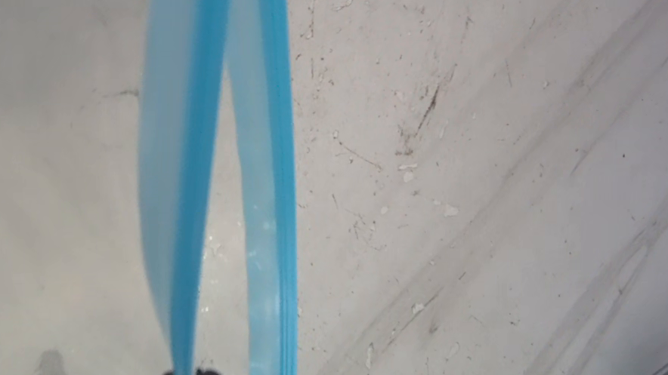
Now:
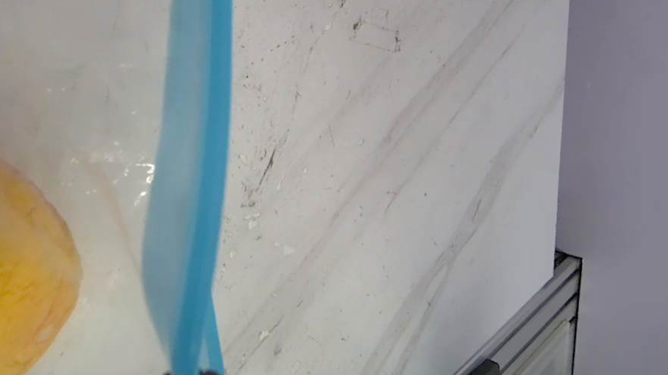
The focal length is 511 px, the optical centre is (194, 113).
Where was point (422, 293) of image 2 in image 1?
[613, 277]
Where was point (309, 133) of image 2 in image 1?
[481, 70]
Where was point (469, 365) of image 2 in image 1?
[667, 371]
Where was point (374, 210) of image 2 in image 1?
[557, 171]
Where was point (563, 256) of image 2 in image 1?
out of view
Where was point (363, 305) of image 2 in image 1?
[539, 285]
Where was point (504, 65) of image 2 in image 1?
out of view
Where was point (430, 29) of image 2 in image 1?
out of view
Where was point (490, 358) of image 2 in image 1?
out of view
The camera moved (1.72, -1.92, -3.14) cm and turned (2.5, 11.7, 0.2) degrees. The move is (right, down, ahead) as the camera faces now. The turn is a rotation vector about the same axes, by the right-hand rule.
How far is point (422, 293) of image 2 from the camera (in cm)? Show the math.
Match in image 1: (613, 277)
Lens distortion: small, but non-square pixels can throw off triangulation
Estimated depth ≈ 39.2 cm
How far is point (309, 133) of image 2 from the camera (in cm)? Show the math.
Match in image 1: (481, 70)
Lens distortion: small
With the camera's turn undone = (481, 70) rotated by (-2.5, -11.7, -0.2) degrees = (356, 94)
Disparity in x = 356 − 309 = 47 px
Pixels from centre = 356 − 194 = 162 px
Depth = (focal length × move right − pixels from centre × move ahead) / disparity = (511 × 1.72 − 162 × (-3.14)) / 47 = (878.92 − (-508.68)) / 47 = 1387.6 / 47 = 29.5 cm
